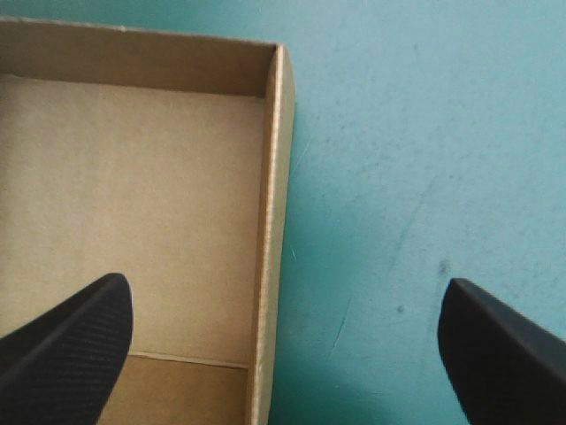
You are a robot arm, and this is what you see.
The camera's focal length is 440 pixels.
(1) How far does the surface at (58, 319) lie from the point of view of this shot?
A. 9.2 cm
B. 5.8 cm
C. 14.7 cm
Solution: A. 9.2 cm
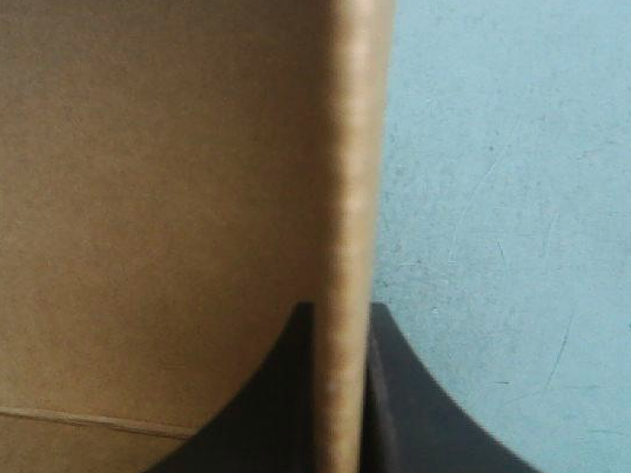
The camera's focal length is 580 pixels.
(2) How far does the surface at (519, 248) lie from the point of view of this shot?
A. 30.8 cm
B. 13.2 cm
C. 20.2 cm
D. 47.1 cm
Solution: A. 30.8 cm
